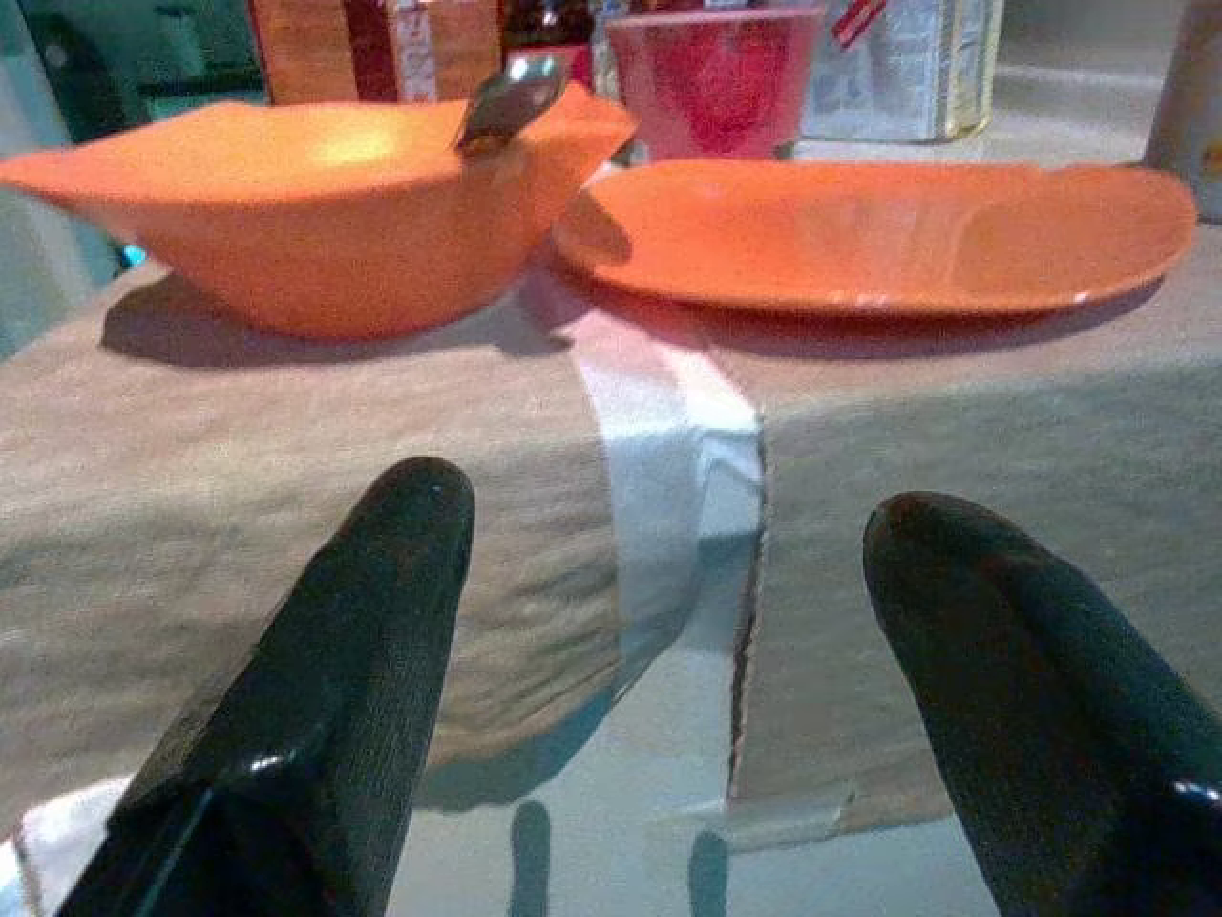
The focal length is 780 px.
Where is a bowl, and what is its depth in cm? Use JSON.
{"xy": [711, 81], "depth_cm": 43.5}
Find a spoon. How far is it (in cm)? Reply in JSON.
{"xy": [524, 90], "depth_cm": 16.3}
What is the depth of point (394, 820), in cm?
7.3
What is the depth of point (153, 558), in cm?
18.2
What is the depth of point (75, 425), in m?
0.209
